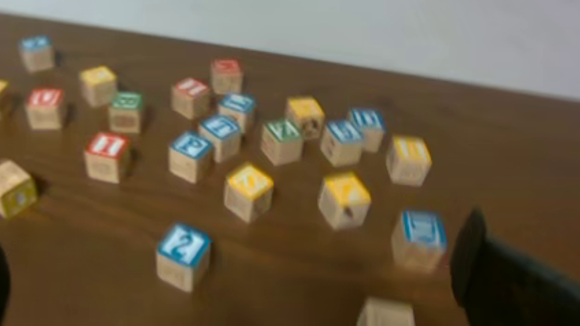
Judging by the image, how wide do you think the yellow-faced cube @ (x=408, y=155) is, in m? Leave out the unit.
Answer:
0.039
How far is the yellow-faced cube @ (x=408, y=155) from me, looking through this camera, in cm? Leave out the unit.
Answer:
41.7
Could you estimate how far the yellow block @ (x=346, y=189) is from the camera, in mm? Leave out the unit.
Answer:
373
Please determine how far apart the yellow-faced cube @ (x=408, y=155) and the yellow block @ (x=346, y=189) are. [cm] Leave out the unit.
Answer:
8.6
